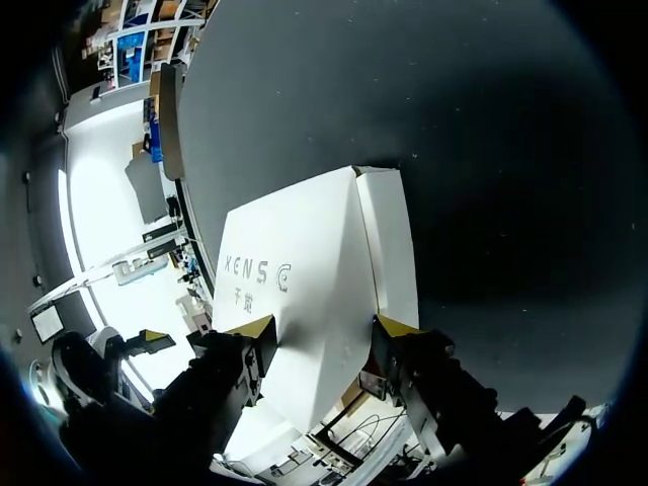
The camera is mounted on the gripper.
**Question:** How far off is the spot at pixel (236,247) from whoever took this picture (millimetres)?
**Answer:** The spot at pixel (236,247) sits about 181 millimetres away.

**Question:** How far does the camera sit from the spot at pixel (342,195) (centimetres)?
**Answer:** The camera is 10.0 centimetres from the spot at pixel (342,195).

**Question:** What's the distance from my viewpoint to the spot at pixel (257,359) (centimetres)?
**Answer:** It's roughly 7.9 centimetres from the lens.

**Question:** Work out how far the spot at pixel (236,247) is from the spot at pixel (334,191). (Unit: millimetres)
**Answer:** It's about 118 millimetres.

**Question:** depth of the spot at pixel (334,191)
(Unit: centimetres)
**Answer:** The spot at pixel (334,191) sits about 10.4 centimetres away.

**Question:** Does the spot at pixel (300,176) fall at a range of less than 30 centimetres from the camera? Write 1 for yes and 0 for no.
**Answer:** 1

